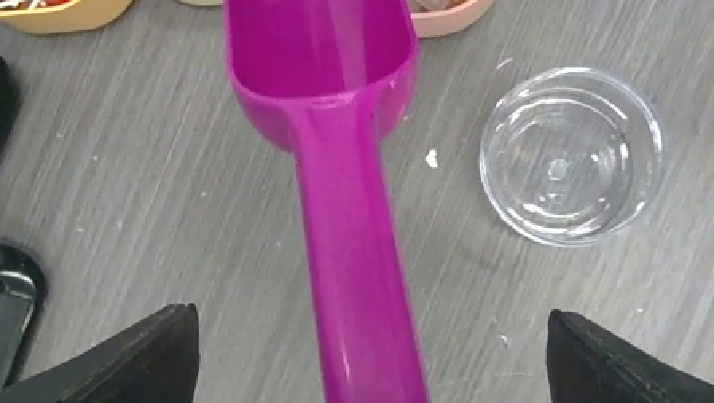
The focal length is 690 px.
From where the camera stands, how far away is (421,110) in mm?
383

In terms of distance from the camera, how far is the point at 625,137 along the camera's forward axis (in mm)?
365

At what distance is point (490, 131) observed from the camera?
0.375 m

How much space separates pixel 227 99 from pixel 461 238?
15.5cm

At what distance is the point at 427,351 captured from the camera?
371 mm

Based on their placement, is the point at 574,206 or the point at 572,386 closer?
the point at 572,386

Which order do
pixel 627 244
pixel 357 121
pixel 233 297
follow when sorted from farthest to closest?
pixel 233 297
pixel 627 244
pixel 357 121

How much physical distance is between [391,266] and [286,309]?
229 mm

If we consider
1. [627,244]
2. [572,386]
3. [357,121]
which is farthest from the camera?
[627,244]

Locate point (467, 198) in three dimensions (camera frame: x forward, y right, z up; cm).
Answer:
(37.6, 6.1, 0.1)

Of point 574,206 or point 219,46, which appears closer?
point 574,206

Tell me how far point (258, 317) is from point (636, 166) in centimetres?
22.2

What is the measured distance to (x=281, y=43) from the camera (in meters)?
0.245

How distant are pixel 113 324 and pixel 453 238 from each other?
202 millimetres

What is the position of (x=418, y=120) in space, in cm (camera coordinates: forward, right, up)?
(38.3, 3.4, 4.5)

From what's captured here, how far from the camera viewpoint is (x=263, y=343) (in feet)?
1.266

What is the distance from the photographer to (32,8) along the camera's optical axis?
39.9 centimetres

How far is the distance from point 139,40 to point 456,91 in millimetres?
188

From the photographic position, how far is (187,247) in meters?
0.398

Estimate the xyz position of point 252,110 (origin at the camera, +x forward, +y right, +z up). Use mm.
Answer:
(212, -31, 27)

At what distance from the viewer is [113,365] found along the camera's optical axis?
10.4 cm

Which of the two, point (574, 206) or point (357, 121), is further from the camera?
point (574, 206)

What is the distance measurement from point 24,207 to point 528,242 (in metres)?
0.295
